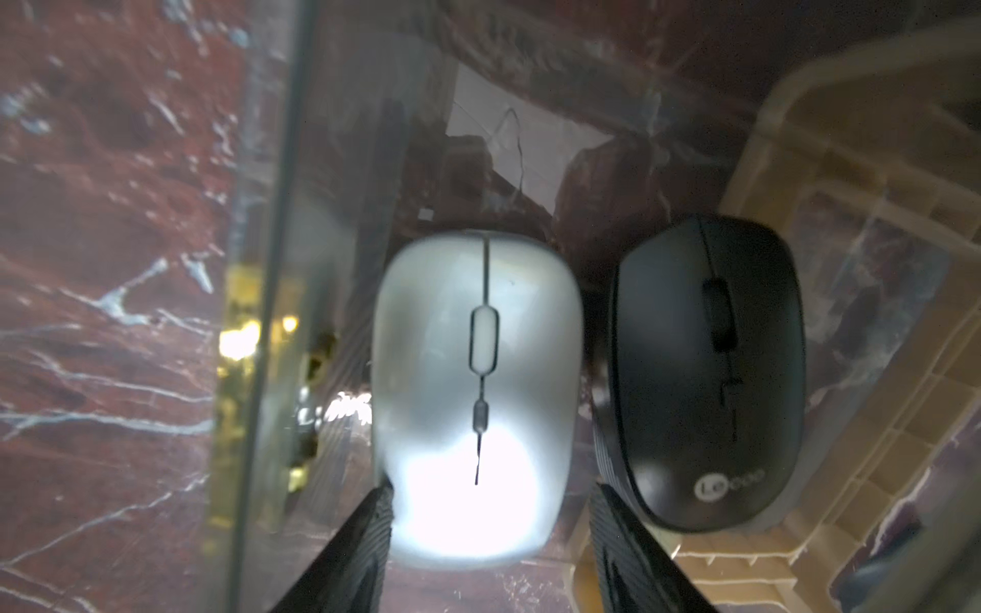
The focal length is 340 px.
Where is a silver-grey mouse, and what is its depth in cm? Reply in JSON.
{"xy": [478, 309], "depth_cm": 8.9}
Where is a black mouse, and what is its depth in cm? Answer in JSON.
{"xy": [700, 348], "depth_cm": 9.6}
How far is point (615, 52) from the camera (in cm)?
9.6
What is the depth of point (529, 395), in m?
0.09
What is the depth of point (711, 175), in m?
0.12
